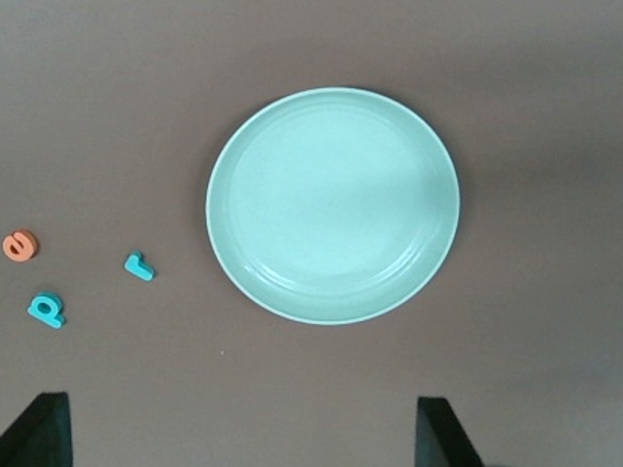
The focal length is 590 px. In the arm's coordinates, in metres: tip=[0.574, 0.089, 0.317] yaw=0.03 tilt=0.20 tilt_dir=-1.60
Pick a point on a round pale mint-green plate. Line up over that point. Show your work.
Round pale mint-green plate: at (333, 193)
Where the gripper would land: (274, 148)
Error right in the image ~ 0.047 m
Error up in the image ~ -0.038 m
Image right, in the arm's axes = (cos(yaw), sin(yaw)) = (cos(0.03), sin(0.03)) = (1.000, 0.030)
Image up, in the arm's axes = (-sin(yaw), cos(yaw)) = (-0.030, 1.000)
Move = error right * image right + error up * image up = 0.047 * (1.000, 0.030) + (-0.038) * (-0.030, 1.000) = (0.048, -0.037) m
Goal = tip + move = (0.574, 0.089) + (0.048, -0.037) = (0.622, 0.052) m
Distance to move = sqrt(0.048**2 + (-0.037)**2) = 0.061 m
Lined up before the move (within 0.02 m)? 0.061 >= 0.02, so no
